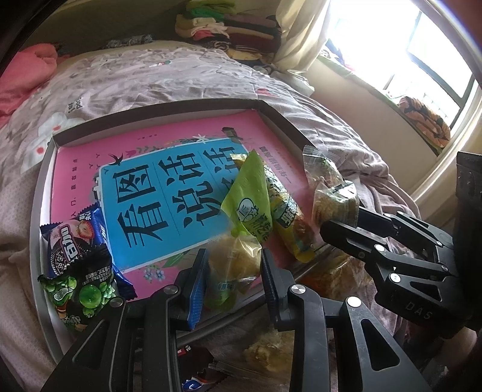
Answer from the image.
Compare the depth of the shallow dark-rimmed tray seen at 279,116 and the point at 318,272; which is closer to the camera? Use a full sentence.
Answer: Between the shallow dark-rimmed tray seen at 279,116 and the point at 318,272, the one closer to the camera is the point at 318,272.
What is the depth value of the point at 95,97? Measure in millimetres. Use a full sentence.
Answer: The point at 95,97 is at a depth of 237 mm.
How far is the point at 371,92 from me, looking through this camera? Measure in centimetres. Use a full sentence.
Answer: The camera sees the point at 371,92 at a depth of 102.0 cm.
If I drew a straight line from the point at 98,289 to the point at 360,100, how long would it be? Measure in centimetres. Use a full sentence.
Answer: The point at 360,100 lies at a distance from the point at 98,289 of about 181.2 cm.
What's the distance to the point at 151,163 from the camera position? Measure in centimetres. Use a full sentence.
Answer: The distance between the lens and the point at 151,163 is 17.1 cm.
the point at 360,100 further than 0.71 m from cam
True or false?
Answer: true
